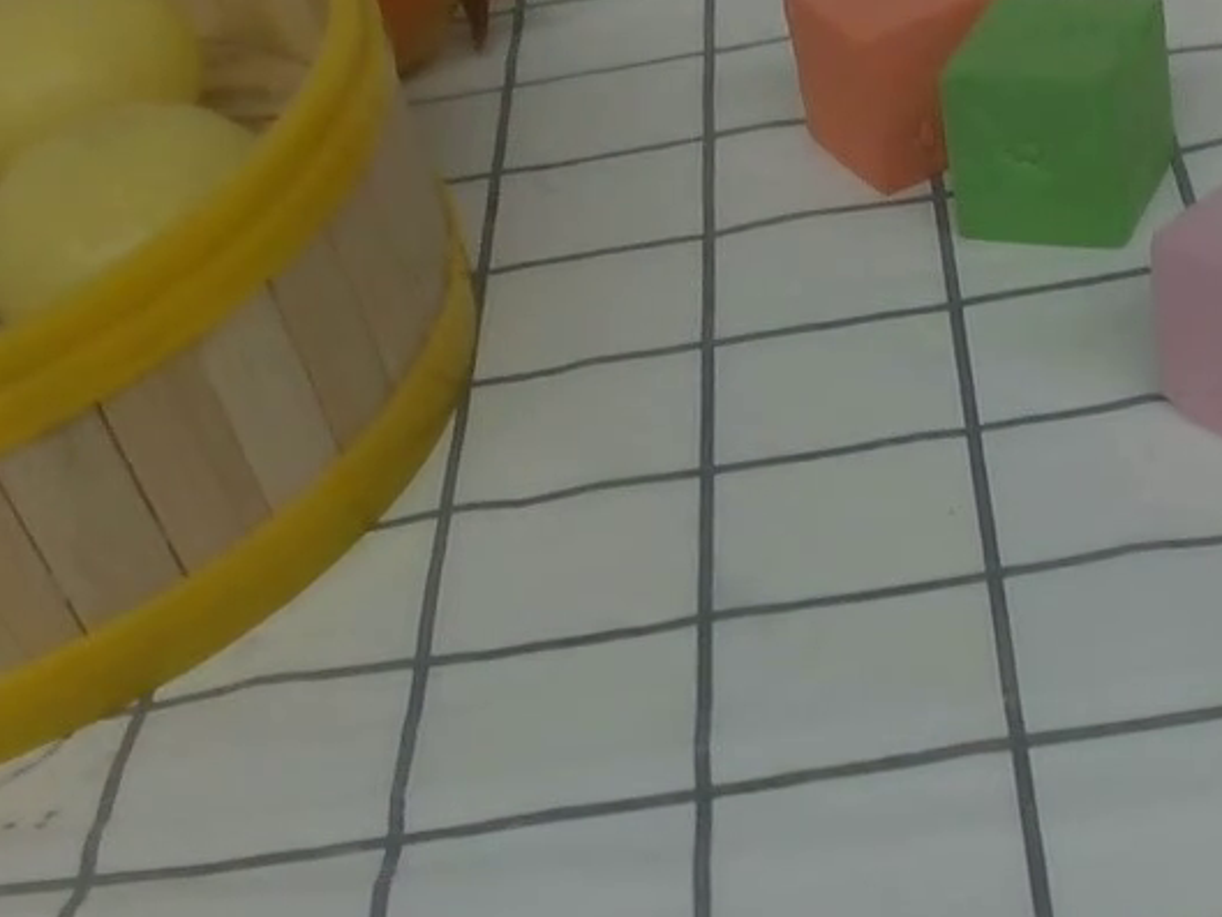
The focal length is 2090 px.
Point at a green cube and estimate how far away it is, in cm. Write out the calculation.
Location: (1061, 137)
Endpoints: (945, 118), (1172, 118)
Size in pixels = 1172 - 945 = 227 px
True size ≈ 4.4 cm
Distance = focal length · true size / size in pixels = 2090 · 4.4 / 227 = 40.5 cm
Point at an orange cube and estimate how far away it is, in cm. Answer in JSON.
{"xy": [885, 10], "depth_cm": 40.0}
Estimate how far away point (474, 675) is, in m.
0.35
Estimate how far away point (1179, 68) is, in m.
0.44
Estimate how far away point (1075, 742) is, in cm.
31.1
